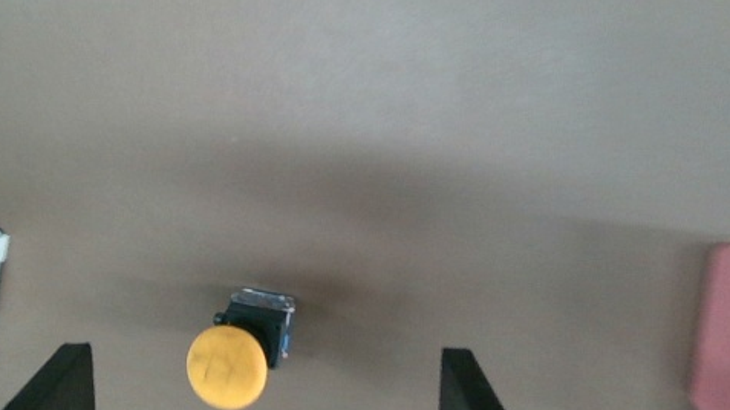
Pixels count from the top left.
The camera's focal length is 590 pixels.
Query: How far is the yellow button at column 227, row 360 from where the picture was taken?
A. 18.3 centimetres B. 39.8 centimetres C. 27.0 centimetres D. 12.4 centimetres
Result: C.
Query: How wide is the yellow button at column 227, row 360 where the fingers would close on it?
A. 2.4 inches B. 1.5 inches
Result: B.
